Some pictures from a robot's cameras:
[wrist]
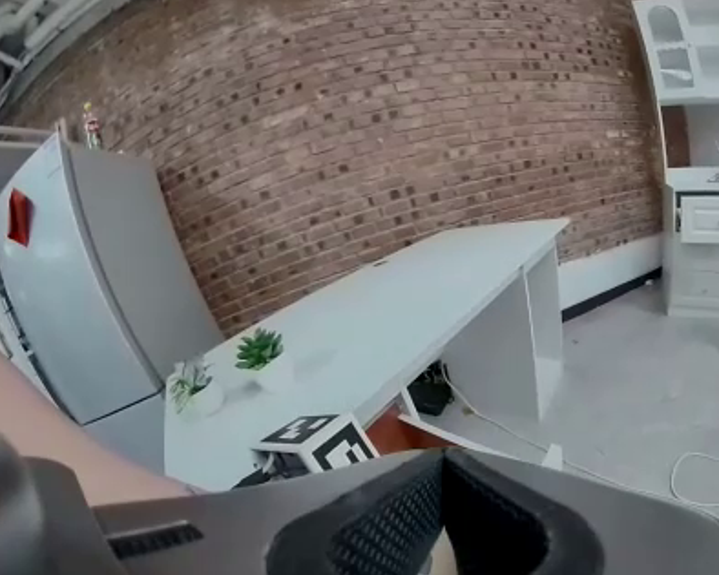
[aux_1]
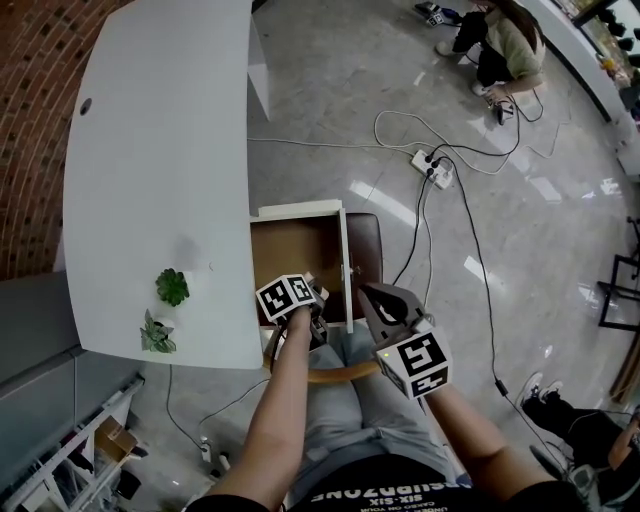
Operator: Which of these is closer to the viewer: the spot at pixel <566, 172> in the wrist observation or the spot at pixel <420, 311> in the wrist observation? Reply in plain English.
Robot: It's the spot at pixel <420, 311> in the wrist observation.
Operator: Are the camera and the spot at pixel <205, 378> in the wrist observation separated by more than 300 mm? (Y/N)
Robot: Y
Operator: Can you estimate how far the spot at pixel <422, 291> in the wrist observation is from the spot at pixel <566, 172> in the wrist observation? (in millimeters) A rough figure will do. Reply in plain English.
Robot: About 1324 mm.
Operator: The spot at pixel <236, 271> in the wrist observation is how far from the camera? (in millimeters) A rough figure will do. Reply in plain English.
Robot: Roughly 1344 mm.
